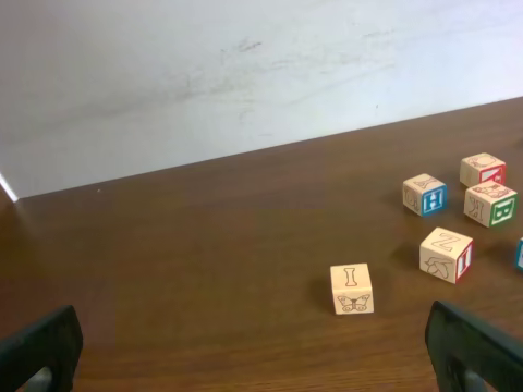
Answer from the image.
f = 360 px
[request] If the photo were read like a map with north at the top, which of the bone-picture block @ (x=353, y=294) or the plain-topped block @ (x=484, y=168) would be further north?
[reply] The plain-topped block.
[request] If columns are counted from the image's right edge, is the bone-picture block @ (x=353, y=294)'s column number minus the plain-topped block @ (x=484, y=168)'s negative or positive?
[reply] Positive.
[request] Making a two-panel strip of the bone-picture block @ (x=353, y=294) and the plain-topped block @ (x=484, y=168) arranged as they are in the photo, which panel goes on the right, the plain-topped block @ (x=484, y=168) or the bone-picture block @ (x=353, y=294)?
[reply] The plain-topped block.
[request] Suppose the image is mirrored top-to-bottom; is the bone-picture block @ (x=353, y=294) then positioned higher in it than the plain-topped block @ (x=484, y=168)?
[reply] Yes.
